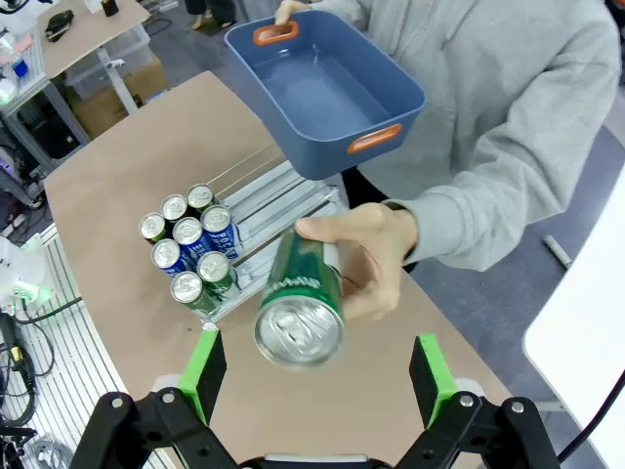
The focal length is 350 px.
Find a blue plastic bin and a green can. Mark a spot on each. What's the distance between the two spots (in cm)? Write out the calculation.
Blue plastic bin: pixel (335, 102), depth ≈ 53.4 cm
Green can: pixel (216, 271), depth ≈ 54.1 cm
Difference across the image ≈ 33.0 cm
Depth difference = 54.1 − 53.4 = 0.7 cm
Straight-line distance = √(difference across the image² + depth difference²) = √(33.0² + 0.7²) = 33.0 cm
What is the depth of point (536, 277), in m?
1.613
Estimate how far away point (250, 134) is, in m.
0.825
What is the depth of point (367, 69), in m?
0.512
